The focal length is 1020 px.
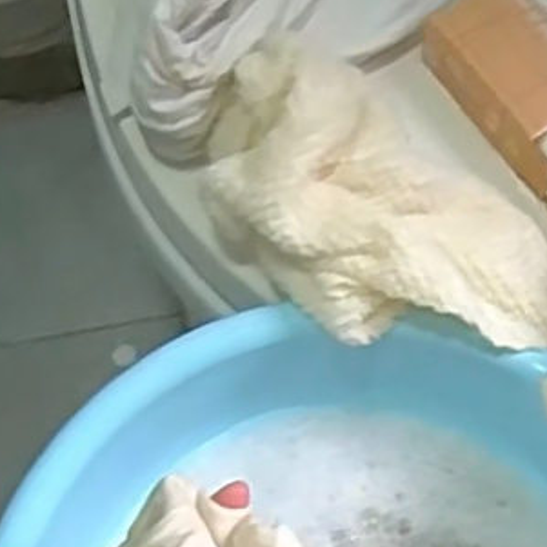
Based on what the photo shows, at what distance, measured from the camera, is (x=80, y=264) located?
1160 millimetres

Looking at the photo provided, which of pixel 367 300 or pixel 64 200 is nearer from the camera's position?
pixel 367 300

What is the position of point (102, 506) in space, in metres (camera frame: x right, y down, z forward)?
(-0.084, 0.115, 0.505)

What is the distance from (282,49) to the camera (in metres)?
0.534

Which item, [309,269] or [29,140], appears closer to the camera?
[309,269]

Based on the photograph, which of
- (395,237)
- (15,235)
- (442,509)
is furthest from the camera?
(15,235)

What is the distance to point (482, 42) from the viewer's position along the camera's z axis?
573 mm

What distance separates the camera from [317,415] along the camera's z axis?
563 mm

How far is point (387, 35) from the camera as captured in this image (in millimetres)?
592

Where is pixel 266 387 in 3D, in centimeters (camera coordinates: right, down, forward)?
(-0.4, 6.2, 55.5)

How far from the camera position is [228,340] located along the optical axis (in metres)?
0.524

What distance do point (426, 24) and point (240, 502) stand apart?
31.3 cm

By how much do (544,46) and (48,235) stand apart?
71.1 centimetres

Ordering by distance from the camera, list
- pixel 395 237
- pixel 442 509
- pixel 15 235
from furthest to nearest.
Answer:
1. pixel 15 235
2. pixel 442 509
3. pixel 395 237

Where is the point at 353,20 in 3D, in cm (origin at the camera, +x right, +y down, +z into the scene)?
(4.6, -14.3, 59.2)

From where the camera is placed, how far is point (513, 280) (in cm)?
52.2

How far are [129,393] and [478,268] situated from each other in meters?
0.188

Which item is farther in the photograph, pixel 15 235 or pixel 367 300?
pixel 15 235

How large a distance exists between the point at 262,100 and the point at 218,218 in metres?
0.065

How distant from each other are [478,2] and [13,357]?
61.0 cm

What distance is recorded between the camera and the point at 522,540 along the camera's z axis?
538 mm

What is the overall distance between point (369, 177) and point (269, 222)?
59mm

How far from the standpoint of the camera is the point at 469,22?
0.577 meters
